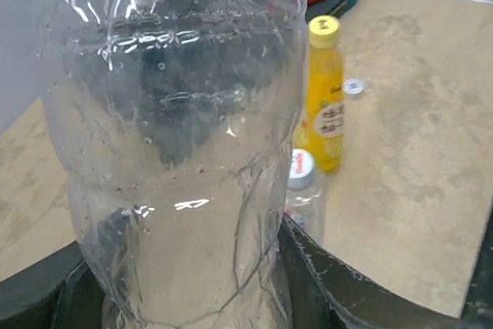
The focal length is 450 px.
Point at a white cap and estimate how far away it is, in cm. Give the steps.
Location: (301, 179)
Edge pixels: (299, 190), (306, 151)
Size in pixels = √((306 − 299)² + (190 − 151)²) = 40 px
Real size ≈ 3.5 cm
Depth = focal length × real size / size in pixels = 450 × 3.5 / 40 = 39.4 cm
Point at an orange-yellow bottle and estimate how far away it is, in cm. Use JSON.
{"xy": [318, 133], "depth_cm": 51.9}
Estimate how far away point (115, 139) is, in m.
0.09
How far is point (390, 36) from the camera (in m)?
0.73
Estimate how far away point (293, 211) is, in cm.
41.4
